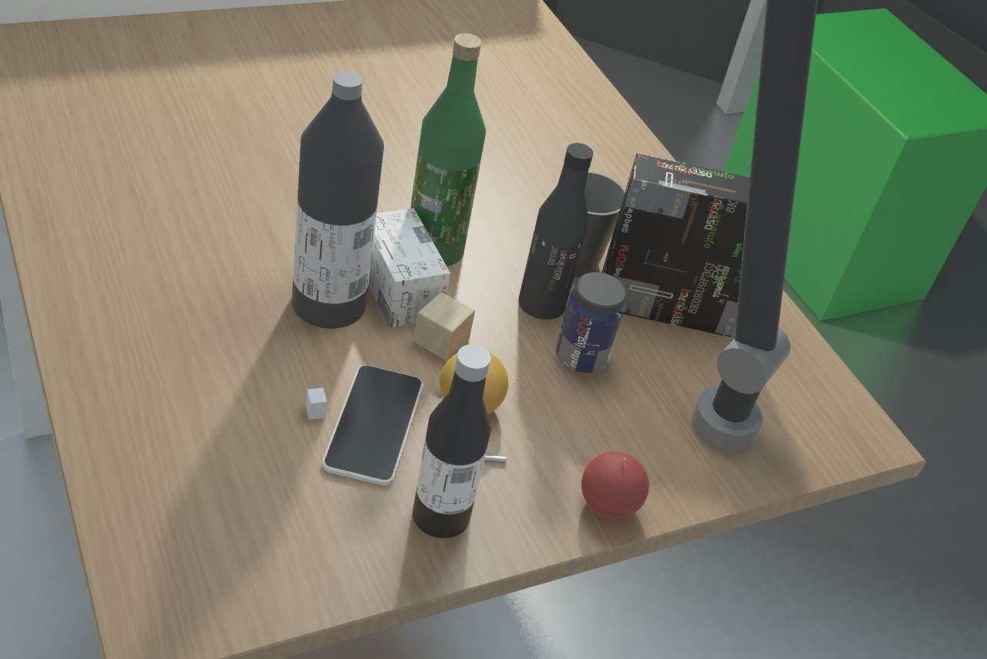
Input: Nearer to camera: the box at pixel (405, 267), or the bottle at pixel (454, 450)?
Output: The bottle
Input: Can you tell how far the spot at (461, 439) is from the camera?
Output: About 1.10 m
Input: Can you tell me which is farther away, the spot at (256, 603) or the spot at (618, 437)?
Output: The spot at (618, 437)
Input: Say whether the jar at pixel (591, 322) is located less than 2.8 m from the camera that shot this. Yes or no?
Output: Yes
